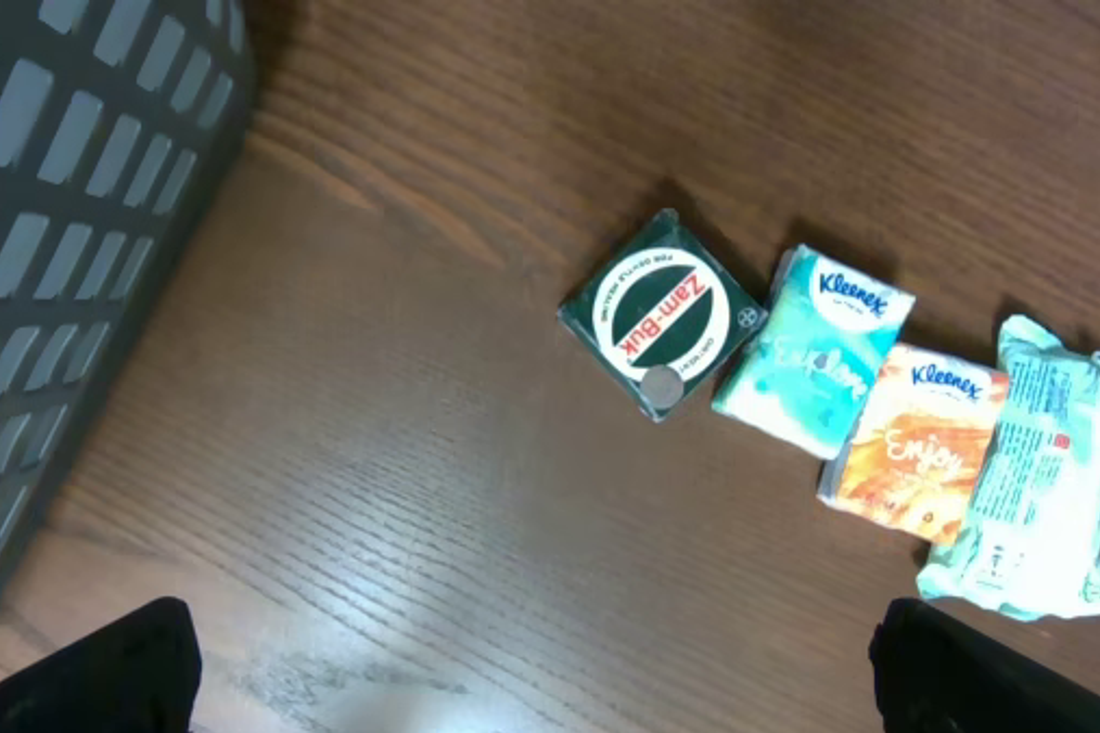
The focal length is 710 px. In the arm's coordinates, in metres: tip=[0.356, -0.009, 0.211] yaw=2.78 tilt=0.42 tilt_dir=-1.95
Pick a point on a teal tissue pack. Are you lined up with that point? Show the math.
Teal tissue pack: pixel (795, 391)
Spot straight below the gripper: (520, 451)
Gap right in the picture ≈ 0.109 m
Gap up in the picture ≈ 0.028 m
Picture right, in the arm's axes = (cos(yaw), sin(yaw)) = (cos(2.78), sin(2.78)) = (-0.935, 0.354)
Picture up, in the arm's axes = (-sin(yaw), cos(yaw)) = (-0.354, -0.935)
Move = gap right × picture right + gap up × picture up = 0.109 × (-0.935, 0.354) + 0.028 × (-0.354, -0.935) = (-0.112, 0.012) m
Goal = tip + move = (0.356, -0.009) + (-0.112, 0.012) = (0.244, 0.003) m
Length of the move = √((-0.112)² + 0.012²) = 0.113 m
Lined up (within 0.02 m)? 0.113 ≥ 0.02, so no
